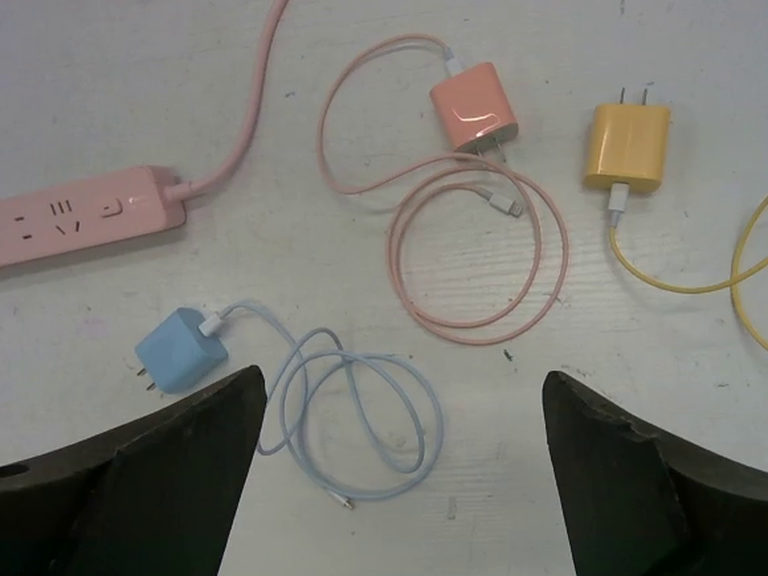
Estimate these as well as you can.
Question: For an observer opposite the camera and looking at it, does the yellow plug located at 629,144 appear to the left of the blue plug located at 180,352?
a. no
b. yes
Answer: b

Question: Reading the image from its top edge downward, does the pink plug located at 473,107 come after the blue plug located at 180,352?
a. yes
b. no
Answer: b

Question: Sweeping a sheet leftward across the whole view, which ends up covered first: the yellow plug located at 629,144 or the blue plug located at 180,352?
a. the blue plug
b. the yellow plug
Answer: b

